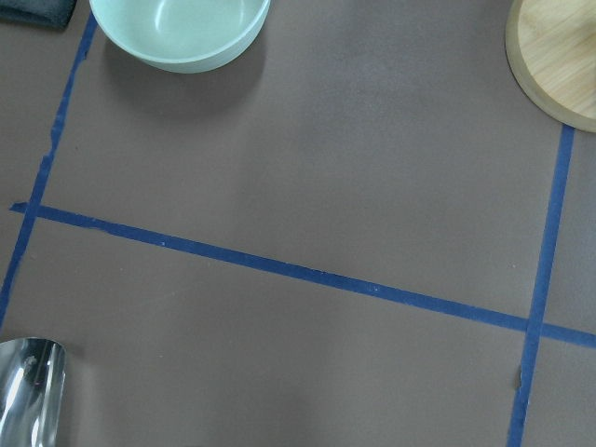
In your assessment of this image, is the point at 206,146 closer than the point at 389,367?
No

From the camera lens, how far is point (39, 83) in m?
0.361

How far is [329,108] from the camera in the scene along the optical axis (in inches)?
13.63

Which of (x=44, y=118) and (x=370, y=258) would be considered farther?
(x=44, y=118)

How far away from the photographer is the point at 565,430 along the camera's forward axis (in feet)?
1.011

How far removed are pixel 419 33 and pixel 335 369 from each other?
27.5cm

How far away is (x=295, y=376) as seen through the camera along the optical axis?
32.1 cm

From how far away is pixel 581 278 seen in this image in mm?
321

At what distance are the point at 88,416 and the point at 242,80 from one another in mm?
288

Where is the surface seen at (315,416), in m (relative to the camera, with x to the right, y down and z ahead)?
(0.012, 0.143, 0.317)

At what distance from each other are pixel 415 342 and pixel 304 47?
0.820 ft

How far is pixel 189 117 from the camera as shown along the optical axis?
351 mm

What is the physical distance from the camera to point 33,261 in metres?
0.342

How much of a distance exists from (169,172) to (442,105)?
0.225 metres

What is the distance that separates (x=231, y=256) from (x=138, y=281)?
75mm

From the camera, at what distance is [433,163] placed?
0.337 metres

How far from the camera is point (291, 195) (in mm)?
339

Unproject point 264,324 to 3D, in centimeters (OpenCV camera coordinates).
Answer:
(-2.7, 7.8, 32.7)

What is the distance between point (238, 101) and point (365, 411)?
25.9 cm

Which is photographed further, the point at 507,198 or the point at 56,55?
the point at 56,55

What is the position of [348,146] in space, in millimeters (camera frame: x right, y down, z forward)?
(39, -60, 342)
